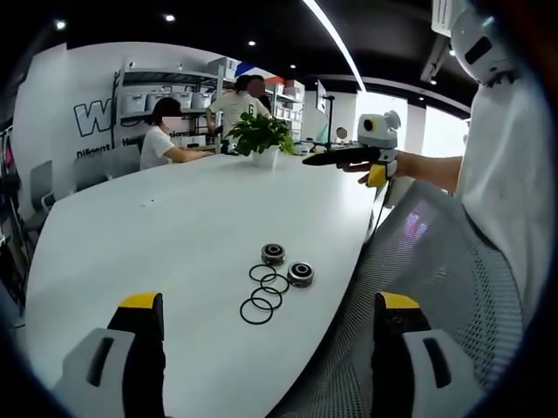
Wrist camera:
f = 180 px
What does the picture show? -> A wide-angle gripper view shows a white table with black rings, two round metal-and-black parts and a potted plant, with people around it and shelves behind.
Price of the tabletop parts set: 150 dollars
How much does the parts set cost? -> 150 dollars
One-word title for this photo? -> Workshop
Estimate the distance between the camera and point <159, 254>. -> Looks like 11.5 inches.
If I'm looking through this camera, how far away is the potted plant at <261, 135>? -> Depth: 35.0 inches.
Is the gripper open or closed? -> The gripper is open, with its two fingers spread apart.
